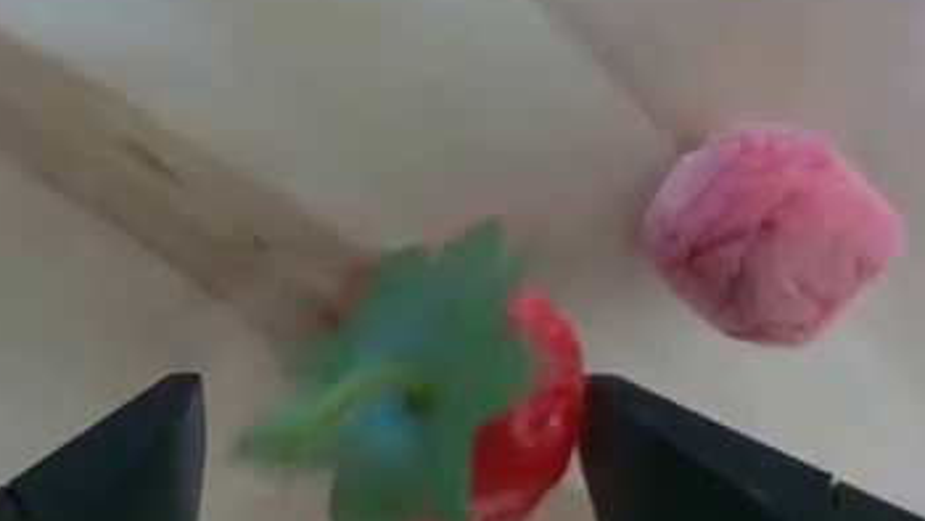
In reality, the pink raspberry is 1.0 in wide.
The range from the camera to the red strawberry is 3.9 in.
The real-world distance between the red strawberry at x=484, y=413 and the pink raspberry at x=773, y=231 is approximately 1.5 in.
